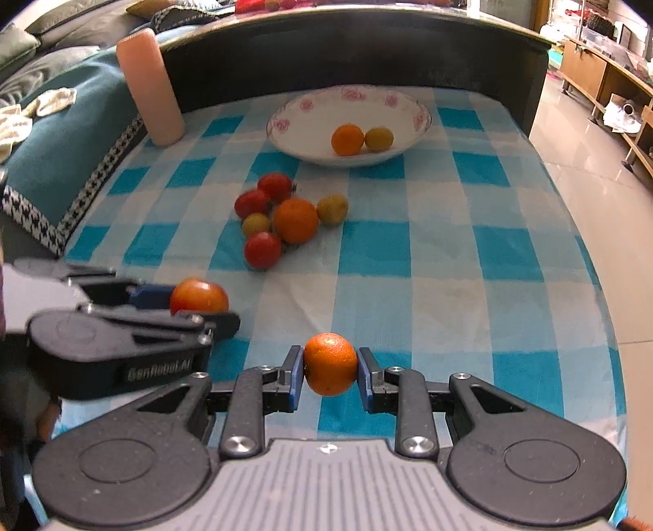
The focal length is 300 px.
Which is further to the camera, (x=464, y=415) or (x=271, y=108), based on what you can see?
(x=271, y=108)

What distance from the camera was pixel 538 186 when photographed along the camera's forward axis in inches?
9.98

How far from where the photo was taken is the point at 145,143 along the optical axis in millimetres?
391

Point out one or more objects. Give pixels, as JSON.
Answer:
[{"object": "teal cushion", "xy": [61, 135]}]

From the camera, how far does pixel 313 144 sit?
31.3cm

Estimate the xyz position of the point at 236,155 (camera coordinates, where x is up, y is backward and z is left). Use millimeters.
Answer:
(155, -333, 110)

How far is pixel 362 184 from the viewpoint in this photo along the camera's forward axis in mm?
278

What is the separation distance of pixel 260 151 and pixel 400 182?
171mm

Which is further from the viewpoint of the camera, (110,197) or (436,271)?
(110,197)

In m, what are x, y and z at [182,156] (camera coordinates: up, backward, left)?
(0.173, -0.353, 0.197)

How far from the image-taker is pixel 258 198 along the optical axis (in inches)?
9.82

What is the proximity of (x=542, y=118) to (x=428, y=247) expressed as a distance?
4.237 feet

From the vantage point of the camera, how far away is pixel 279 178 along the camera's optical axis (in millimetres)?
262

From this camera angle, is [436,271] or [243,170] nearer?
[436,271]

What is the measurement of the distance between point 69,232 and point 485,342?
46.8 centimetres

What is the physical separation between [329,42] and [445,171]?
257 mm

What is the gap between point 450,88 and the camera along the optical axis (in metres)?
0.363

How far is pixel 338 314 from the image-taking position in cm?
20.9
